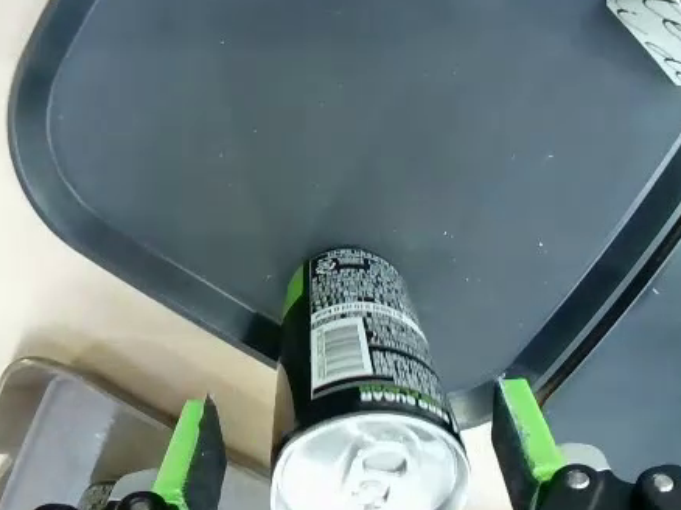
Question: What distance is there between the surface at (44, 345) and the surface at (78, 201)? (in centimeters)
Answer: Somewhere around 8.0 cm.

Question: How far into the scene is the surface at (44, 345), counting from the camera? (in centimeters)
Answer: Roughly 24.6 cm.

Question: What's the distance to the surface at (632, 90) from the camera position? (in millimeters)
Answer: Depth: 211 mm.

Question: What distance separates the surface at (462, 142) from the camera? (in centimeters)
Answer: Its depth is about 21.7 cm.

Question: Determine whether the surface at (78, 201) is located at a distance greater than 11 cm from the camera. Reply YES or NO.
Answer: YES

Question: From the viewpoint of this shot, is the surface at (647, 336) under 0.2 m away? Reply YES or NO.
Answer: NO

